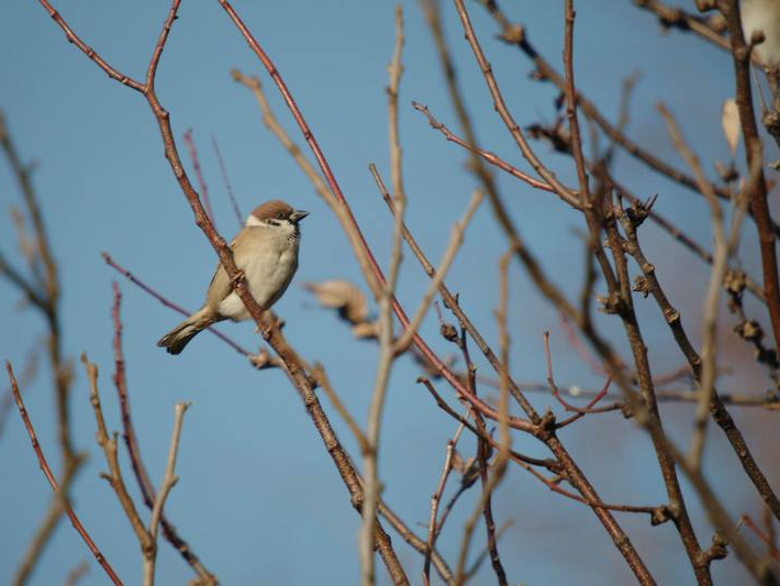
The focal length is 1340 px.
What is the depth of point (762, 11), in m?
0.53
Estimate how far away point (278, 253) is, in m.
0.89
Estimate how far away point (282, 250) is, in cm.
88.9
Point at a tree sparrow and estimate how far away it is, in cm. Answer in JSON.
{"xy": [257, 265], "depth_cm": 87.9}
